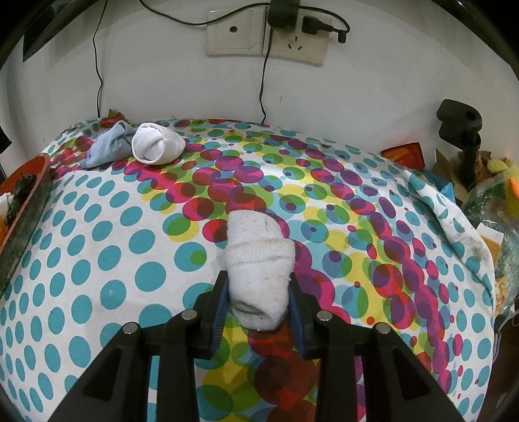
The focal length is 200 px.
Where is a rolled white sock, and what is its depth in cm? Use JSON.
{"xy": [259, 260], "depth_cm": 10.7}
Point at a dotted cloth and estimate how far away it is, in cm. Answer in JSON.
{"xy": [114, 260], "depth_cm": 12.9}
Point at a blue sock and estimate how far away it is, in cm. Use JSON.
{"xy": [110, 144], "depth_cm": 18.5}
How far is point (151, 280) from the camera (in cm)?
12.3
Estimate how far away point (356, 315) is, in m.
0.115
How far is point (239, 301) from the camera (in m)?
0.098
